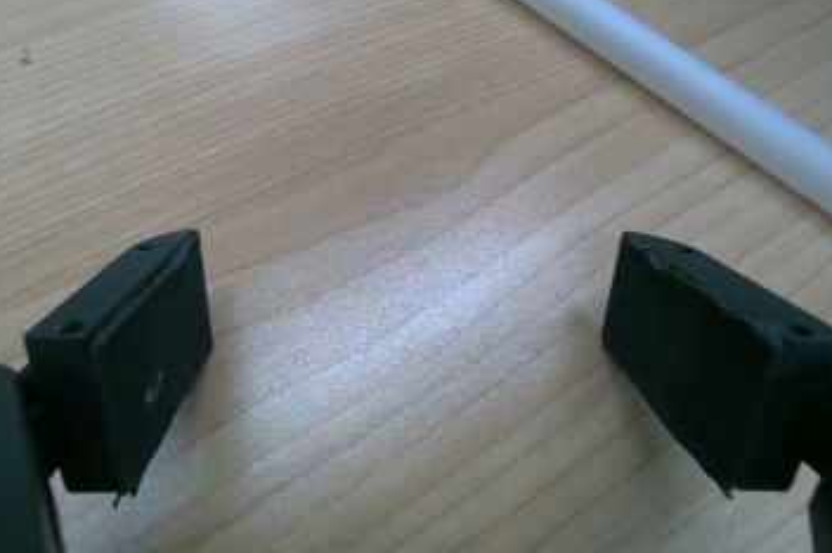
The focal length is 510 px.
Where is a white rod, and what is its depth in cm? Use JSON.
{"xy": [830, 178], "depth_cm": 11.3}
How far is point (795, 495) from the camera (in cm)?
8.7
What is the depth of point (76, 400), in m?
0.061
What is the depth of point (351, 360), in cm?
10.0
